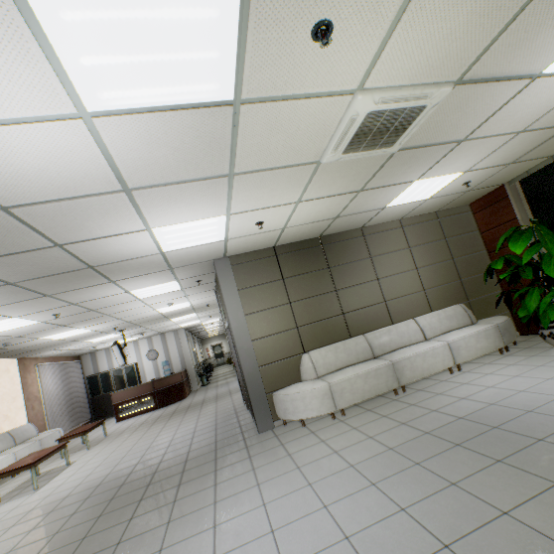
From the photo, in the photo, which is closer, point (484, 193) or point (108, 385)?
point (484, 193)

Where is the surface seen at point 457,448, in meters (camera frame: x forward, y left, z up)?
(3.05, -1.82, -1.72)

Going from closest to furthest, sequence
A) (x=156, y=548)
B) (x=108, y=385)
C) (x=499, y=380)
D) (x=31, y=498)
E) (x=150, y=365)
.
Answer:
(x=156, y=548) → (x=499, y=380) → (x=31, y=498) → (x=108, y=385) → (x=150, y=365)

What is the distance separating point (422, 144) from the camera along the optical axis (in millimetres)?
3821

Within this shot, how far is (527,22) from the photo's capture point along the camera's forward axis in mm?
2349

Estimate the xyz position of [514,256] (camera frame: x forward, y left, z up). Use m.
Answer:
(5.78, -4.48, 0.38)

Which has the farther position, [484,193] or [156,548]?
[484,193]

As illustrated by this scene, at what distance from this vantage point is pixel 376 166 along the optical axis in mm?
4073

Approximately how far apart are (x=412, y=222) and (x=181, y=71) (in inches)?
249

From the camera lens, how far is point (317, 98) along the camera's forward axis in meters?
2.56

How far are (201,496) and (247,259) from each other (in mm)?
3910

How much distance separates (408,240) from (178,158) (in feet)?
18.6

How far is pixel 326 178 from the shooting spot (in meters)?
4.01

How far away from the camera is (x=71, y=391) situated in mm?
14040

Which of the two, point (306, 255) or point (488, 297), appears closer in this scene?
point (306, 255)

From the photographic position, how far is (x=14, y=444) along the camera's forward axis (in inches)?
370

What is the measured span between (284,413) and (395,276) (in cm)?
368

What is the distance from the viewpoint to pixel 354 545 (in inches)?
86.2

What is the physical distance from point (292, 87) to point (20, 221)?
2811mm

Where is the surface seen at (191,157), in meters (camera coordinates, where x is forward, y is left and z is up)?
(2.87, 0.75, 1.05)

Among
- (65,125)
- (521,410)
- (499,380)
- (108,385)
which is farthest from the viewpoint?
(108,385)

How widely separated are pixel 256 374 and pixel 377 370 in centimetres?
216

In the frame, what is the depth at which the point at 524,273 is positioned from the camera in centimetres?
542
